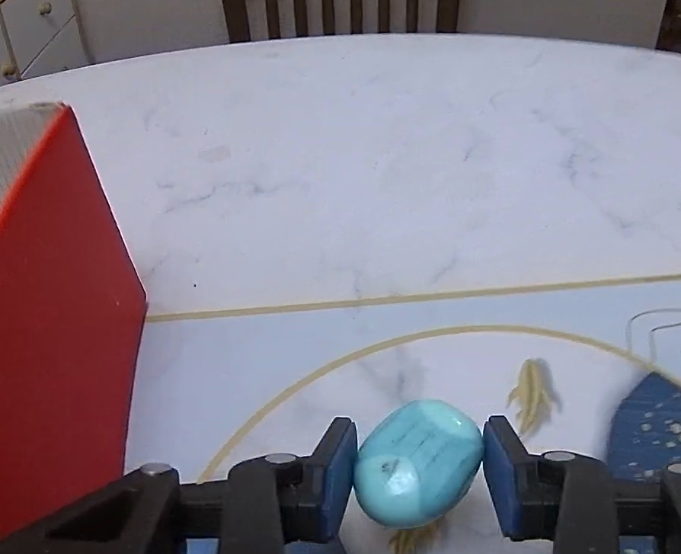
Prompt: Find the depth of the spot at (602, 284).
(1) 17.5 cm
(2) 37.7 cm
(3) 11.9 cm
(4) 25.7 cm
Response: 4

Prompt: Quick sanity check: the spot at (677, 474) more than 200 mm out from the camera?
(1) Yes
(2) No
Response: 2

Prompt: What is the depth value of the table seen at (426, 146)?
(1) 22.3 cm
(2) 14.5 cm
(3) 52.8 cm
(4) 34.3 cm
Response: 4

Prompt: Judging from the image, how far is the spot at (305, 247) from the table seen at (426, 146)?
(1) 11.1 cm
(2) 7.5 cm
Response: 1

